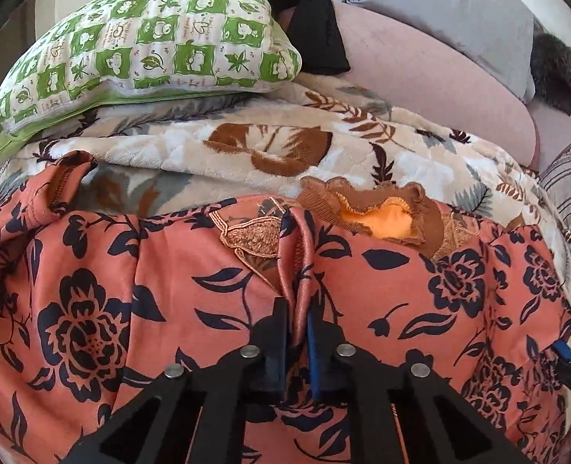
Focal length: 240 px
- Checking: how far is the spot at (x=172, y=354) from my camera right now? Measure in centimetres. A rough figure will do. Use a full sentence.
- The spot at (x=172, y=354) appears at a camera distance of 11 centimetres.
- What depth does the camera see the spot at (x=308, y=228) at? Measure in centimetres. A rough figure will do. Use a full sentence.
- Along the camera's viewing axis, the spot at (x=308, y=228) is 13 centimetres out.
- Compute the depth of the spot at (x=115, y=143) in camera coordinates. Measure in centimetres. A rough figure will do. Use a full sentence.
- In this image, the depth of the spot at (x=115, y=143) is roughly 19 centimetres.
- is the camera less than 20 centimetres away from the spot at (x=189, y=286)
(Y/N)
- Y
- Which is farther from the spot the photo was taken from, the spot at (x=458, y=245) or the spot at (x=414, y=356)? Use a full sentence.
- When the spot at (x=458, y=245) and the spot at (x=414, y=356) are compared by camera distance, the farther is the spot at (x=458, y=245).
